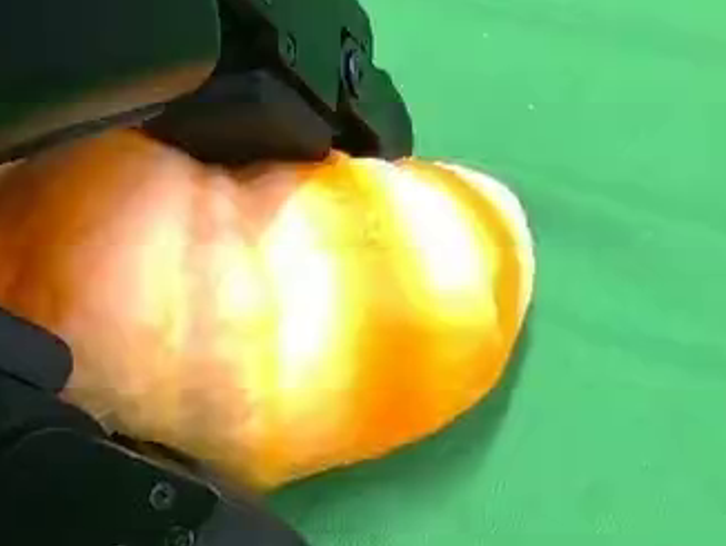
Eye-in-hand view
Input: Distance of the roll seen at [248, 297] from the lens?
Output: Roughly 0.131 meters.
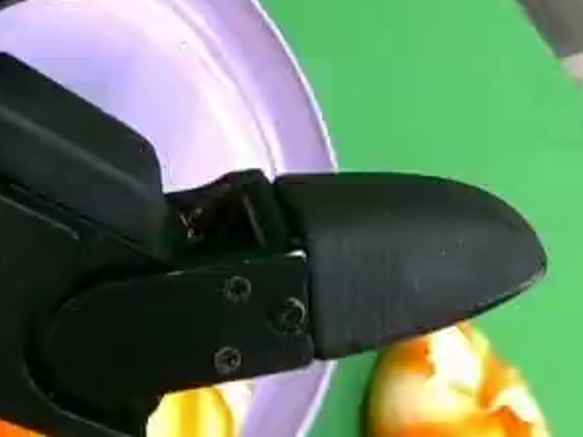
Input: Distance of the plate seen at [281, 91] from the lens?
Output: Roughly 0.297 meters.
